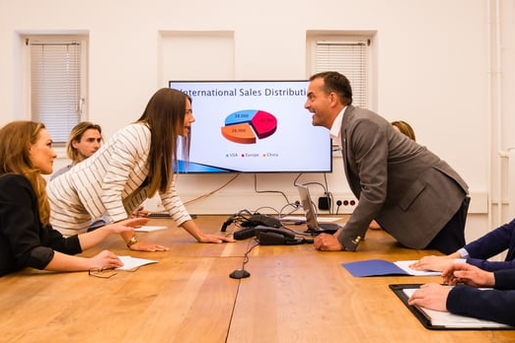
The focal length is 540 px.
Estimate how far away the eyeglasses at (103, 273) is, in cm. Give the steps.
Endpoints: (88, 275), (116, 272)
Actual size ≈ 9.2 cm
Size in pixels = sqrt((116 - 88)^2 + (275 - 272)^2) = 28 px
Depth = focal length * actual size / size in pixels = 540 * 9.2 / 28 = 177.4 cm
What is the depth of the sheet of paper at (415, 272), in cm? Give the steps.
Endpoints: (394, 262), (441, 273)
Actual size ≈ 15.9 cm
Size in pixels = sqrt((441 - 394)^2 + (273 - 262)^2) = 48 px
Depth = focal length * actual size / size in pixels = 540 * 15.9 / 48 = 178.9 cm
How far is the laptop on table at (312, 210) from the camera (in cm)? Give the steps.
Endpoints: (296, 186), (334, 232)
Actual size ≈ 30.3 cm
Size in pixels = sqrt((334 - 296)^2 + (232 - 186)^2) = 60 px
Depth = focal length * actual size / size in pixels = 540 * 30.3 / 60 = 272.7 cm
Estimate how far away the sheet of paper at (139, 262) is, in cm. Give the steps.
Endpoints: (121, 262), (157, 262)
Actual size ≈ 13.0 cm
Size in pixels = 157 - 121 = 36 px
Depth = focal length * actual size / size in pixels = 540 * 13.0 / 36 = 195.0 cm
